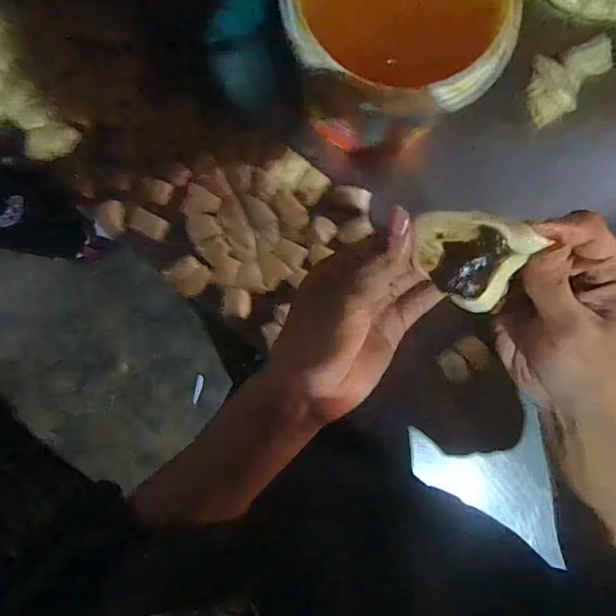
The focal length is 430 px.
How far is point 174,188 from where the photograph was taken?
0.546 meters

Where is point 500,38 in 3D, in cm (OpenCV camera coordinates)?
(18.6, -26.1, 42.0)

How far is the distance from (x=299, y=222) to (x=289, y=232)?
0.062ft

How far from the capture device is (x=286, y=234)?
546mm

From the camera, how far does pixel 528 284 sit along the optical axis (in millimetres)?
240

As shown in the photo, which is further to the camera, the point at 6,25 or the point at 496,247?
the point at 6,25

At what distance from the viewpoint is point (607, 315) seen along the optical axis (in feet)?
0.801

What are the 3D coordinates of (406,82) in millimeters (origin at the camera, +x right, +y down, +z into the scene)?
(114, -262, 502)

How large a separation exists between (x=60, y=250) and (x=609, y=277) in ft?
4.527

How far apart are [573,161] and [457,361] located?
33.4 cm

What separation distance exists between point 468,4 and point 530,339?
1.317ft

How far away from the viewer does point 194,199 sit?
53.7cm

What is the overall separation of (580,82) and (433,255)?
1.723 feet

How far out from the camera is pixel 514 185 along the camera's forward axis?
0.633 m

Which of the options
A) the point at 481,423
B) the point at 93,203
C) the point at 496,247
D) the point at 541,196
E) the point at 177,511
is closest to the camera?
the point at 496,247

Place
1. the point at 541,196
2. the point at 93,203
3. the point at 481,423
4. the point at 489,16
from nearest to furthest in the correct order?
the point at 489,16, the point at 93,203, the point at 541,196, the point at 481,423

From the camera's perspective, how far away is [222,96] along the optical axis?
551 mm

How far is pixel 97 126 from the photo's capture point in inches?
21.32

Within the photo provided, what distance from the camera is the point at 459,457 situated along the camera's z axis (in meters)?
0.558

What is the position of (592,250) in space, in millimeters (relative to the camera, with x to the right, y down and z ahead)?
(161, -33, 244)

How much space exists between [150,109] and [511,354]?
51.8cm

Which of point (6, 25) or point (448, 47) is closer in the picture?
point (448, 47)

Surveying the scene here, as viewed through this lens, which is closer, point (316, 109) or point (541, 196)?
point (316, 109)
